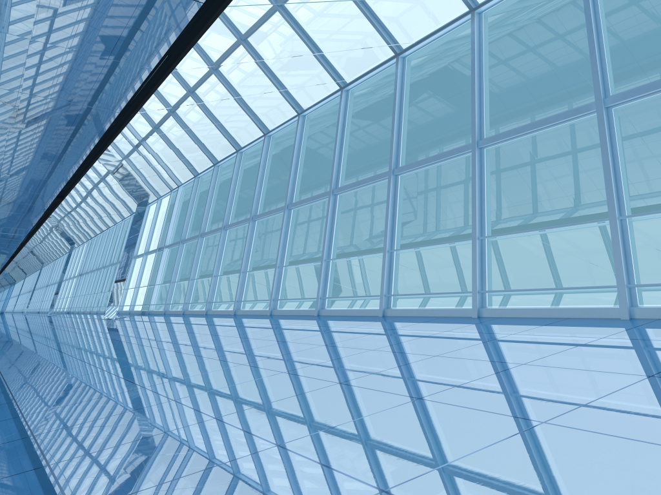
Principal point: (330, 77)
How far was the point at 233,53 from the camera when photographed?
735cm

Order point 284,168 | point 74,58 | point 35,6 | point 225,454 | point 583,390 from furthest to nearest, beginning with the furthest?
1. point 284,168
2. point 74,58
3. point 35,6
4. point 583,390
5. point 225,454

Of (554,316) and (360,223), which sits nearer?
(554,316)

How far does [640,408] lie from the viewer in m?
2.74

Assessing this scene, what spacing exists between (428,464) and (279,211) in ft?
35.3

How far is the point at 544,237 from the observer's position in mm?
51706

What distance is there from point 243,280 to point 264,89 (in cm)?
608

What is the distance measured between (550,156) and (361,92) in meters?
21.6

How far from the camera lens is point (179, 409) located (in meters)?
4.11

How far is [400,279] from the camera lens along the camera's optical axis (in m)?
41.9

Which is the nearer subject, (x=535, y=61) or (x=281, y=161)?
(x=281, y=161)

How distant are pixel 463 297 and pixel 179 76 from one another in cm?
4421

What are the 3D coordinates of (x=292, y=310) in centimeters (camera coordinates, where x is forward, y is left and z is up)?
(1089, 77, -465)

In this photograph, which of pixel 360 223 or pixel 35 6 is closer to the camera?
pixel 35 6

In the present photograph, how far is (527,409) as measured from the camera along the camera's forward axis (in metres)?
2.98

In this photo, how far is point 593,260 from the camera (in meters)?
52.3

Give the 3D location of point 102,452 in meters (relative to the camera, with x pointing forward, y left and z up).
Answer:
(3.28, 1.37, -2.25)

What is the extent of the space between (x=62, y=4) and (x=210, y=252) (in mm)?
30126

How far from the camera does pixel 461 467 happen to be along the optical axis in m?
2.33

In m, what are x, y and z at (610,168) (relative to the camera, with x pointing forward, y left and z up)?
(5.94, -3.04, -0.99)

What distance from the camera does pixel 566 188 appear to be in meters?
54.3

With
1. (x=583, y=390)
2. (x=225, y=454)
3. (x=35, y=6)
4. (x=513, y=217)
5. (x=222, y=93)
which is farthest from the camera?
(x=513, y=217)

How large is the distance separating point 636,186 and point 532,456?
61933mm
